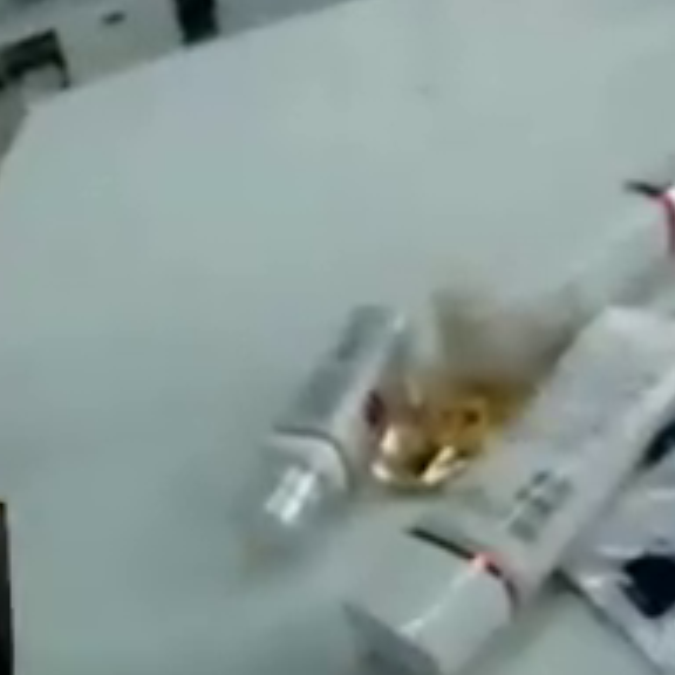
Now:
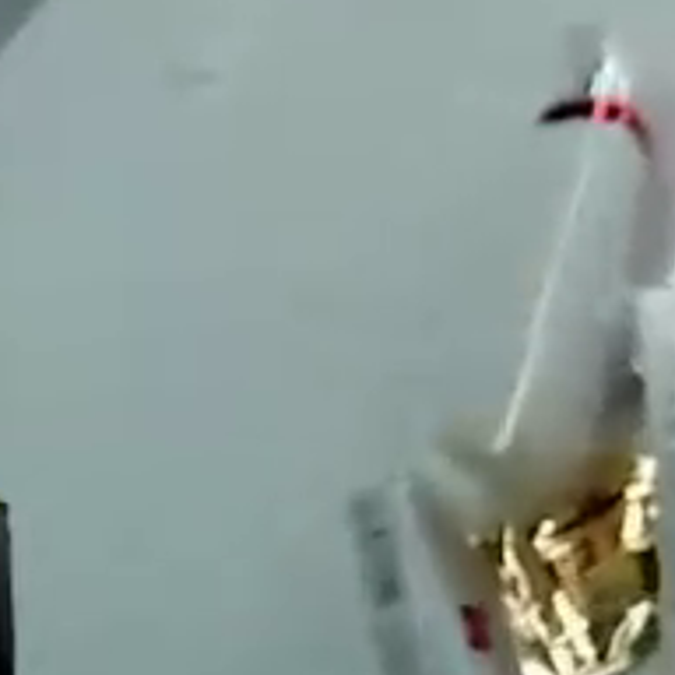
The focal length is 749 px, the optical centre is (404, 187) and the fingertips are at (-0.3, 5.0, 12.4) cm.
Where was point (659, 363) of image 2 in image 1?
[591, 332]
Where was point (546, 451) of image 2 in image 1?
[494, 348]
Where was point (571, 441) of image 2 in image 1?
[512, 354]
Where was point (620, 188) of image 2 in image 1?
[644, 253]
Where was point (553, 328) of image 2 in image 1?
[545, 279]
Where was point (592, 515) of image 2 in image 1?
[491, 400]
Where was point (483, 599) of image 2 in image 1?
[391, 401]
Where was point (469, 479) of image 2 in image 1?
[436, 337]
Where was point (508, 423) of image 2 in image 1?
[486, 308]
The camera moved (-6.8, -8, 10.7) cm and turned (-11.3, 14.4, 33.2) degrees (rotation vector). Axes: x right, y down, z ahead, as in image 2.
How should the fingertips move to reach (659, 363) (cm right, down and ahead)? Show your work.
Match in image 1: (591, 332)
Lens distortion: noticeable, but triangulation still works here
With the camera's turn undone = (591, 332) rotated by (11.3, -14.4, -33.2) degrees = (413, 119)
Disparity in x = 413 - 659 = -246 px
Pixels from centre = 413 - 404 = 9 px
Depth = (focal length × move right - pixels from centre × move ahead) / disparity = (749 × (-6.8) - 9 × 10.7) / (-246) = (-5093.2 - 96.3) / (-246) = -5189.5 / (-246) = 21.1 cm
Right of the camera ≈ 7.6 cm
Down from the camera ≈ 5.3 cm
Offset = (right, down, depth) - fingertips = (7.6, 5.3, 21.1) - (-0.3, 5.0, 12.4) = (7.9, 0.3, 8.7) cm
Would the fingertips close on that exact spot? no
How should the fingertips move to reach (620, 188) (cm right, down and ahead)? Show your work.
Match in image 1: (644, 253)
Lens distortion: small
With the camera's turn undone = (644, 253) rotated by (11.3, -14.4, -33.2) degrees = (415, 26)
Disparity in x = 415 - 620 = -205 px
Pixels from centre = 415 - 404 = 11 px
Depth = (focal length × move right - pixels from centre × move ahead) / disparity = (749 × (-6.8) - 11 × 10.7) / (-205) = (-5093.2 - 117.7) / (-205) = -5210.9 / (-205) = 25.4 cm
Right of the camera ≈ 7.5 cm
Down from the camera ≈ 0.0 cm
Offset = (right, down, depth) - fingertips = (7.5, 0.0, 25.4) - (-0.3, 5.0, 12.4) = (7.8, -5.0, 13.0) cm
Would the fingertips close on that exact spot? no
